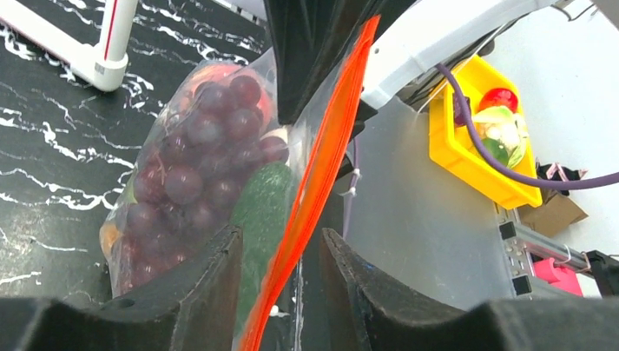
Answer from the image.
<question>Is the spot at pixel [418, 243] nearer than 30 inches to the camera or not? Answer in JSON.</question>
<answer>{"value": true}</answer>
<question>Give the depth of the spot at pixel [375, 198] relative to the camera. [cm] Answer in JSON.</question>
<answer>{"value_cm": 57.8}</answer>
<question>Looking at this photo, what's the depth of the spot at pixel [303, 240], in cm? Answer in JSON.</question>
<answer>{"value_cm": 14.5}</answer>
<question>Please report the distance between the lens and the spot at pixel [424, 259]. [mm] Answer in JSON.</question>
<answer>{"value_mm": 577}</answer>
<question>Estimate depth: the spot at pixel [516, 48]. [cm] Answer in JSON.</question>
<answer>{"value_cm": 304.7}</answer>
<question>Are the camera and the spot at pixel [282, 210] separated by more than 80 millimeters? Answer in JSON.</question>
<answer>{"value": true}</answer>
